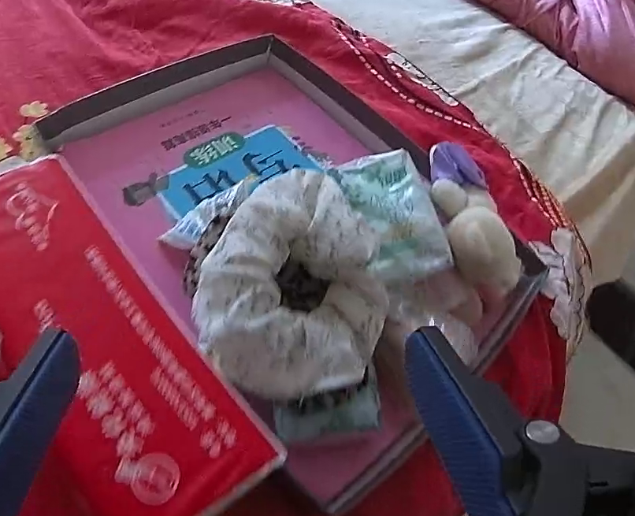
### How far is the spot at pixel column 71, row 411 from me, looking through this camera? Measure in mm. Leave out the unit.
152

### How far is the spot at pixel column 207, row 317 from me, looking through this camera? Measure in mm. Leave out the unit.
195

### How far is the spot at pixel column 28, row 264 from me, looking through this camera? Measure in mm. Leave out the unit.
175

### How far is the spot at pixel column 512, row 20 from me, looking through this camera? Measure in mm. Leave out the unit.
627

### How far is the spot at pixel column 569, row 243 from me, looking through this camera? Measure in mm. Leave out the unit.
378

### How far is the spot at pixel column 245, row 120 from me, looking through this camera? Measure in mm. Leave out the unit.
367

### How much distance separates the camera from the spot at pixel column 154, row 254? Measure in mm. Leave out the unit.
287

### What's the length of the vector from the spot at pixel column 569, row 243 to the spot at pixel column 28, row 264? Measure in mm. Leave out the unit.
393

